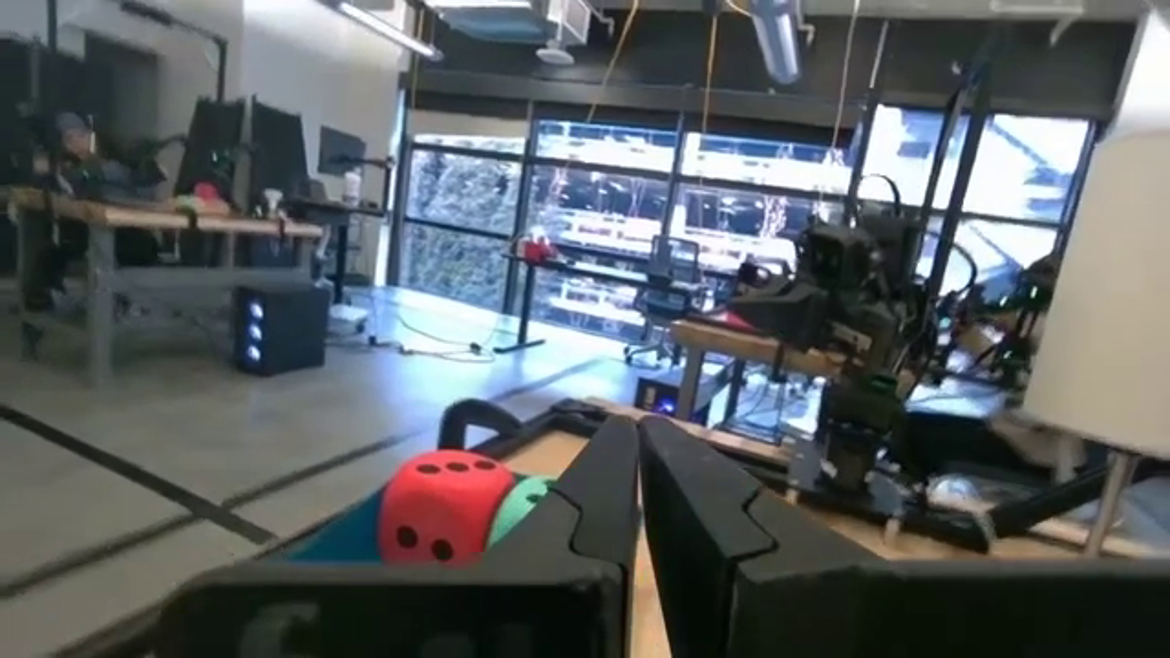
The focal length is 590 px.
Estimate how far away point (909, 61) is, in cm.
391.3
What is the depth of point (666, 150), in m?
4.587
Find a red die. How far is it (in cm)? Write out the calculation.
Pixel: (445, 492)
Opposite edges: (382, 506), (498, 506)
Size in the image = 498 − 382 = 116 px
True size ≈ 7.8 cm
Distance = focal length × true size ÷ size in the image = 590 × 7.8 ÷ 116 = 39.7 cm
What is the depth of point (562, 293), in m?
5.019
